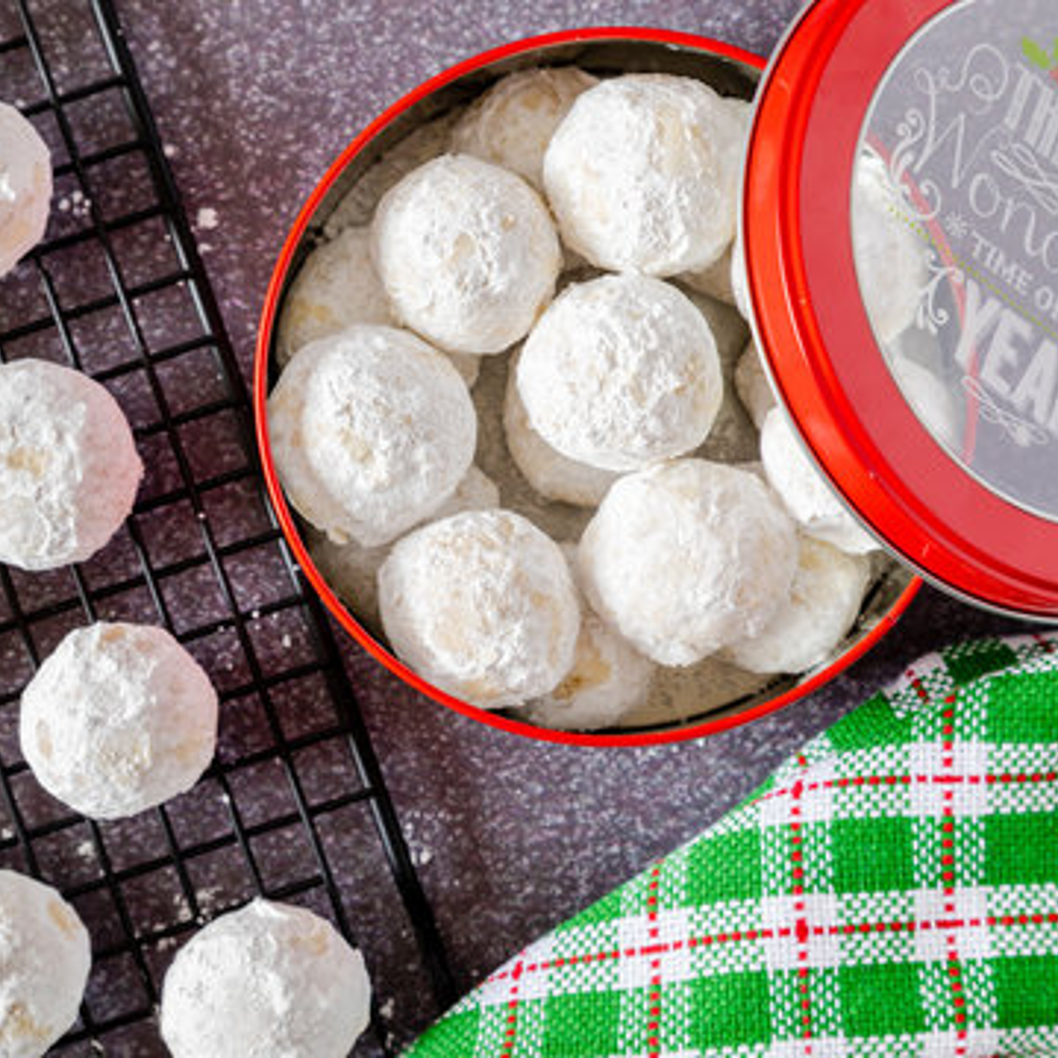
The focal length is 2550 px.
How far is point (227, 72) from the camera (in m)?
0.510
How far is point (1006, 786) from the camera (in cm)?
48.3
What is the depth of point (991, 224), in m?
0.452
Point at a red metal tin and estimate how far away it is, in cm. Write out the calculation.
Pixel: (265, 386)
Opposite edges: (407, 98), (624, 745)
Size in the image = √((624 - 407)² + (745 - 98)²) = 682 px
Physical size ≈ 12.6 cm
Depth = focal length × physical size / size in the image = 2550 × 12.6 / 682 = 47.1 cm
